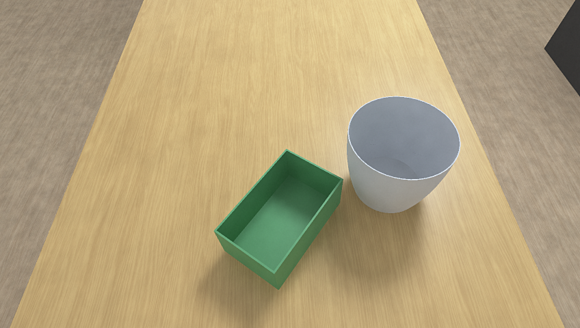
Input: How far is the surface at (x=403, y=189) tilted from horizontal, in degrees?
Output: ~87 degrees
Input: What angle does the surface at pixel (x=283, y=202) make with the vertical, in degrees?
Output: ~90 degrees
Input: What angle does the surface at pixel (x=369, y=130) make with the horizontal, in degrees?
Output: ~81 degrees
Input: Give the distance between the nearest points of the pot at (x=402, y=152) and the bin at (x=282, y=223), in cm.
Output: ~1.4 cm
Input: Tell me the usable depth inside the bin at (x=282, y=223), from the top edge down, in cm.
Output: ~6.0 cm
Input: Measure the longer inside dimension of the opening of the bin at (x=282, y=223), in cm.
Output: ~14.1 cm
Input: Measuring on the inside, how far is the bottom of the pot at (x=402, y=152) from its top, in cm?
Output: ~10.8 cm
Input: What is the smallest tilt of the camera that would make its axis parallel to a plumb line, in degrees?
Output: ~36 degrees
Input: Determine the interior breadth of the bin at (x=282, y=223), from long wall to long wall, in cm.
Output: ~8.4 cm
